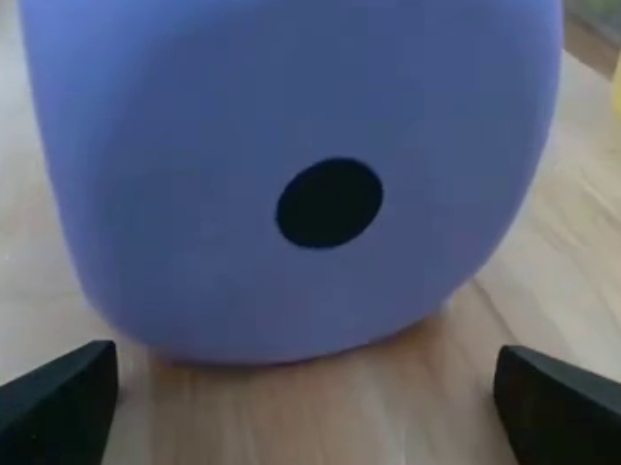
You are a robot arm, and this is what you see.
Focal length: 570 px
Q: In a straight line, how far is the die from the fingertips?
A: 5.0 centimeters
